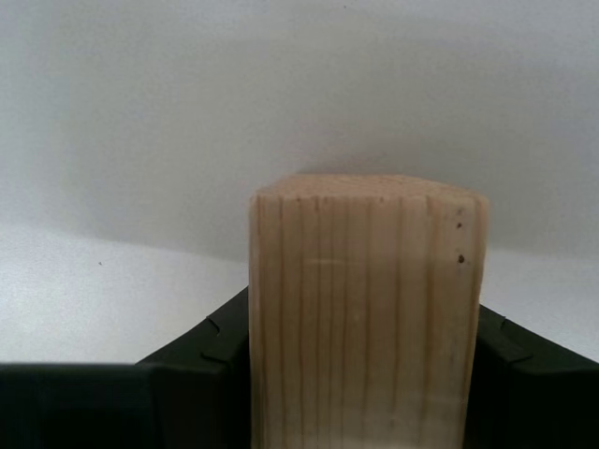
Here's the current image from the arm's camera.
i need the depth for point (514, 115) 0.112 m
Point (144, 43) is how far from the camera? 0.117 m
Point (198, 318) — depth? 0.130 m
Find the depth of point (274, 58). 0.115 m
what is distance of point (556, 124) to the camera 0.112 m
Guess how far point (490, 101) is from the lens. 0.112 m
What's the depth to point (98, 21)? 0.117 m
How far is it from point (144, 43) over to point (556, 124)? 0.132 m
